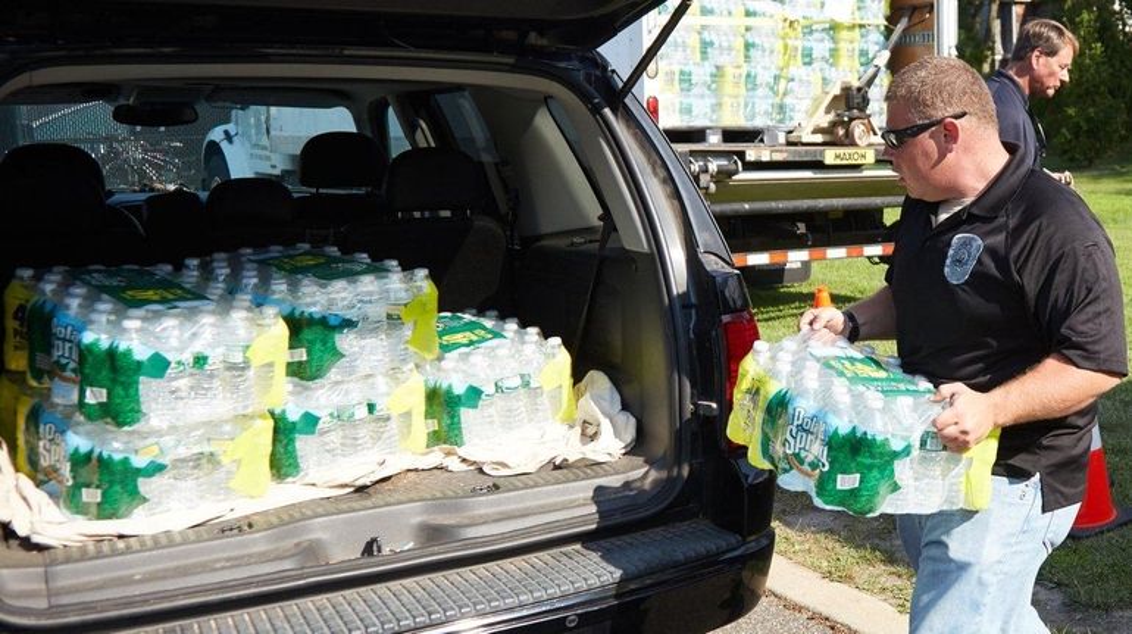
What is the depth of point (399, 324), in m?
3.670
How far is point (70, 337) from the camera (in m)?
3.162
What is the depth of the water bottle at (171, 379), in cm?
307.4
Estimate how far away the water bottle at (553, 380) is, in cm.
381.2
